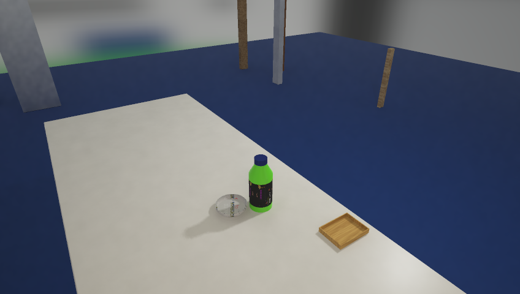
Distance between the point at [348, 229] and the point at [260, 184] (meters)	0.217
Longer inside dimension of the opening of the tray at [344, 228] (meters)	0.083
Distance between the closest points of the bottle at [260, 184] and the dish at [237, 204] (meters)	0.005
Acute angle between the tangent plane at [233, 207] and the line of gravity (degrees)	90
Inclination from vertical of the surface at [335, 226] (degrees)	89
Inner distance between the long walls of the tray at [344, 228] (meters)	0.061
